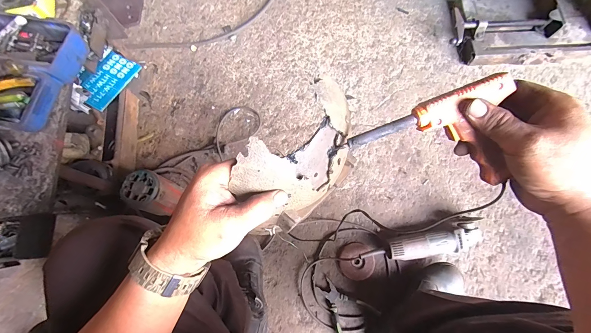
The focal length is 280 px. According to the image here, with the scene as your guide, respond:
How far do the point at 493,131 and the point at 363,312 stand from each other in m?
0.623

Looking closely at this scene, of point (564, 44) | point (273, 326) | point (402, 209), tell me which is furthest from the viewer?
point (564, 44)

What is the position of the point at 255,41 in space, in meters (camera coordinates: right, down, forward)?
(-0.145, -0.449, 1.002)

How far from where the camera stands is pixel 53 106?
0.567 m

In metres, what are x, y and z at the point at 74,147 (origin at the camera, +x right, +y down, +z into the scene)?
(-0.547, -0.047, 0.687)

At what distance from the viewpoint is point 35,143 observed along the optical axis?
559 millimetres

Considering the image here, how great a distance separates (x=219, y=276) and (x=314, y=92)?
15.12 inches

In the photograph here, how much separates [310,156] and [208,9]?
104.8cm

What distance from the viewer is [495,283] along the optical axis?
0.733 meters

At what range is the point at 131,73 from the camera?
855mm

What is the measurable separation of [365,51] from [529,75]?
537 mm

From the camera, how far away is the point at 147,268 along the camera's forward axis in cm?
25.4

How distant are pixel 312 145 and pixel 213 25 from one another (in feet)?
3.236

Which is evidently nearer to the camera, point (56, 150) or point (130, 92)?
point (56, 150)

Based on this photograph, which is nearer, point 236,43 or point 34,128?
point 34,128

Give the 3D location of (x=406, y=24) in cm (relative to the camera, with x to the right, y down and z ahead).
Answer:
(39.6, -50.9, 99.4)

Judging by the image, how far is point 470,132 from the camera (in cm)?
26.7

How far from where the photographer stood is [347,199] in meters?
0.815

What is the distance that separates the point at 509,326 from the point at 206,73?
3.273ft

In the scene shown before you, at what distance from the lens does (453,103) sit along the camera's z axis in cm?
26.1

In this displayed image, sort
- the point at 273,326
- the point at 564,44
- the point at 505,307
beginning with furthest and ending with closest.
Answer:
1. the point at 564,44
2. the point at 273,326
3. the point at 505,307

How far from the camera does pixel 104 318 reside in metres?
0.262

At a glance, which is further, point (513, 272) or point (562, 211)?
point (513, 272)
